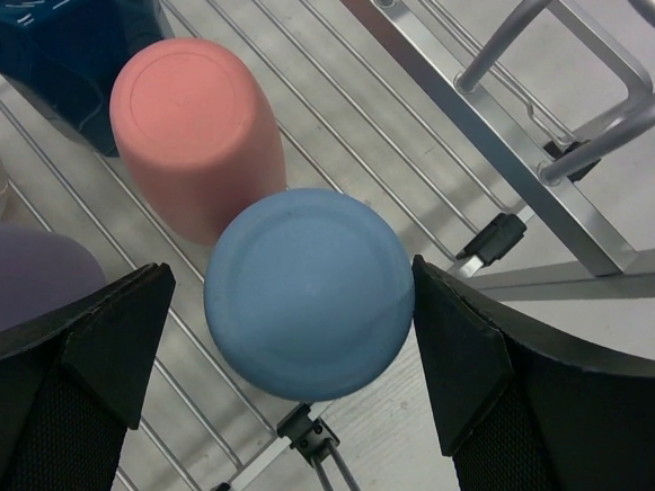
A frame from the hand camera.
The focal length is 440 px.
Does the light blue cup at (309,294) measure wider than 3 inches across? True or false?
Answer: False
Q: distance between the light blue cup at (309,294) and the dark blue mug at (59,18)? (in inches) Round it.
Answer: 5 inches
Guess how far the dark blue mug at (59,18) is from the lens. (in inches) Round it.
Answer: 6 inches
Hey, which is nearer the camera, the pink tumbler or the light blue cup at (309,294)?
Answer: The light blue cup
